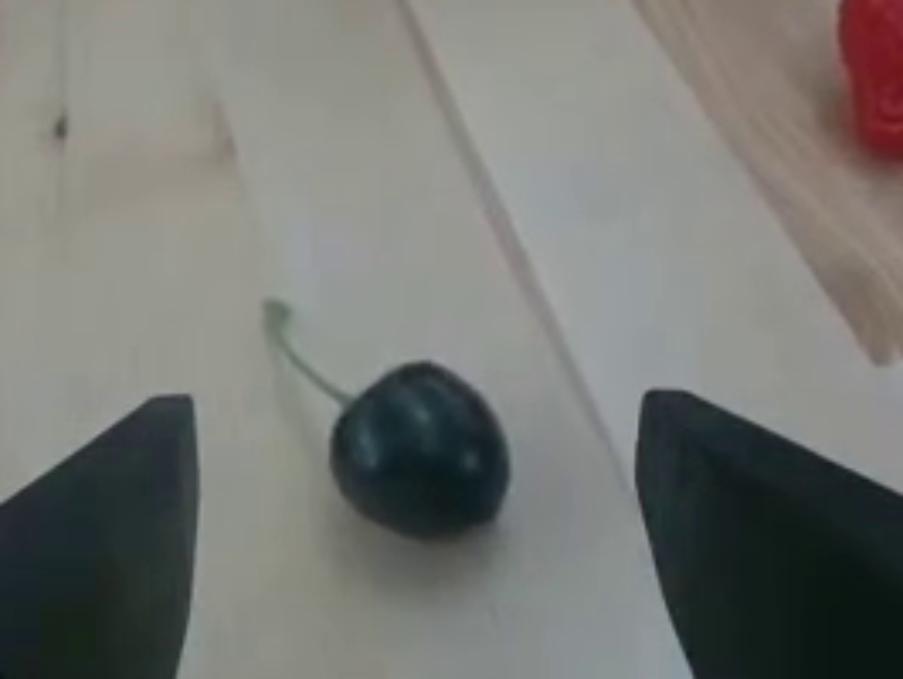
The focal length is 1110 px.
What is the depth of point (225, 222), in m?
0.205
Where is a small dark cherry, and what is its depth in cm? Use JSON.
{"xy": [412, 446], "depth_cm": 15.0}
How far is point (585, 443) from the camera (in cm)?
16.9
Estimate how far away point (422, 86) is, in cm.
22.3
